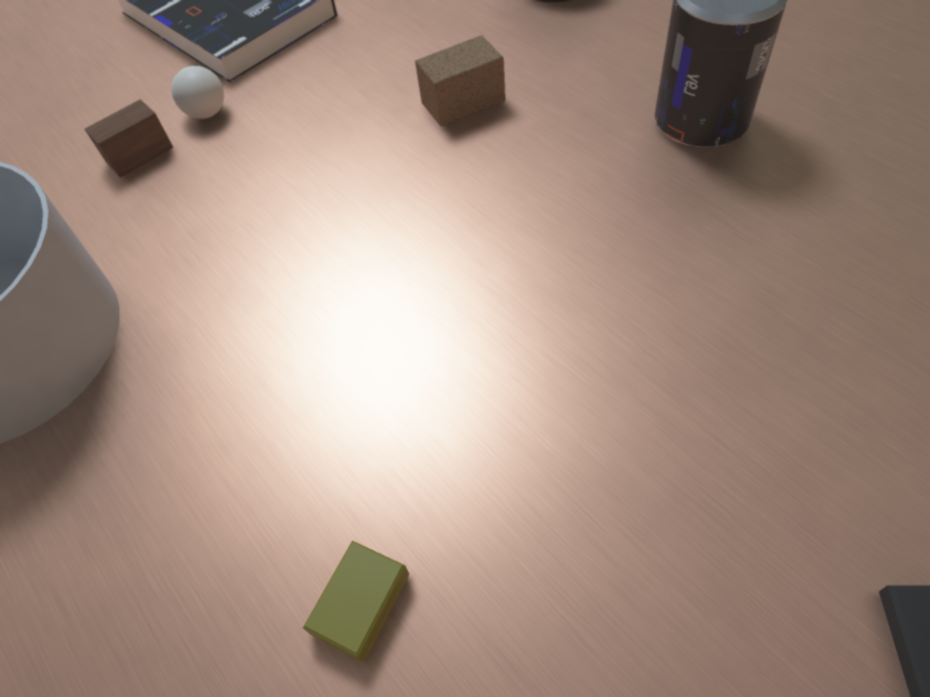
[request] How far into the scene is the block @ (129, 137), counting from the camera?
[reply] 576 mm
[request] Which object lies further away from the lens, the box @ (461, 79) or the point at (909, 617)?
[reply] the box @ (461, 79)
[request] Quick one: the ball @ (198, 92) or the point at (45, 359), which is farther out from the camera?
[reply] the ball @ (198, 92)
